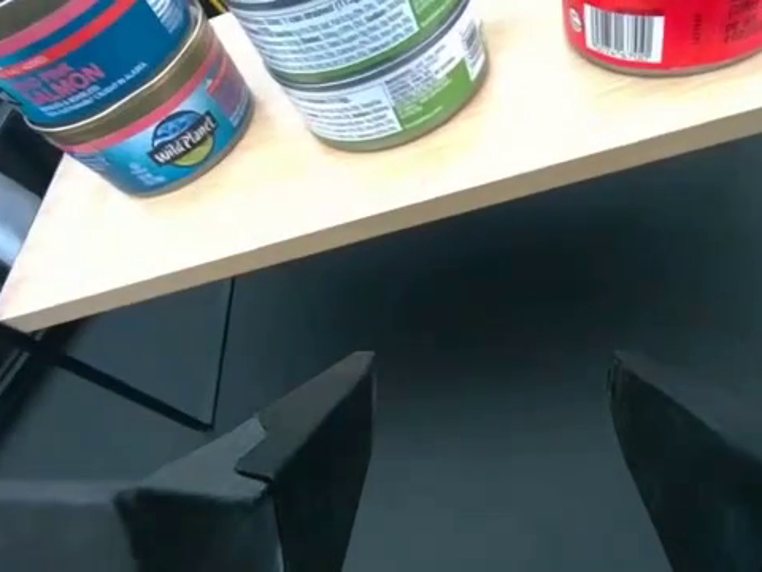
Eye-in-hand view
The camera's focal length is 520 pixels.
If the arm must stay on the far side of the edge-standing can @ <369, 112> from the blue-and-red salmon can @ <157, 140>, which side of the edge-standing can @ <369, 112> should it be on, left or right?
Right.
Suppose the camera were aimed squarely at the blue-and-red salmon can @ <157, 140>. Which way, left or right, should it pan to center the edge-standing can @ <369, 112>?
Right.
